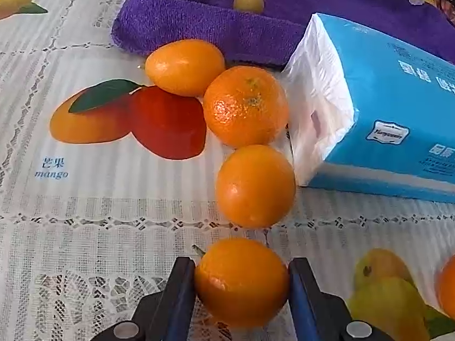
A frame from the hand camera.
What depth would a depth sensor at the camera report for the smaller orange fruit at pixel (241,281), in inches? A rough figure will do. 4
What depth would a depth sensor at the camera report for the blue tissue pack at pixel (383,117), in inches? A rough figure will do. 5
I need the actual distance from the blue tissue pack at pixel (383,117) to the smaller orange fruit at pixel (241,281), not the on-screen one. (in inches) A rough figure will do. 3
